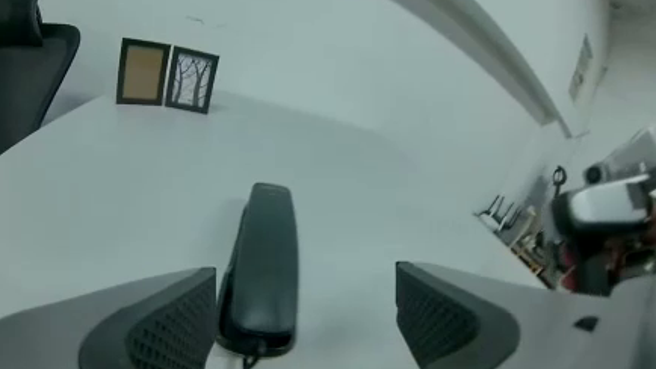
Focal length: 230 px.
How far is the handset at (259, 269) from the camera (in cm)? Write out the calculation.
True size ≈ 5.2 cm
Endpoints: (228, 268), (298, 272)
Size in pixels = √((298 − 228)² + (272 − 268)²) = 70 px
Depth = focal length × true size / size in pixels = 230 × 5.2 / 70 = 17.1 cm
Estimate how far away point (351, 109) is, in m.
0.885
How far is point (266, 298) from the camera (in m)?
0.137
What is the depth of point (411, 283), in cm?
7.3
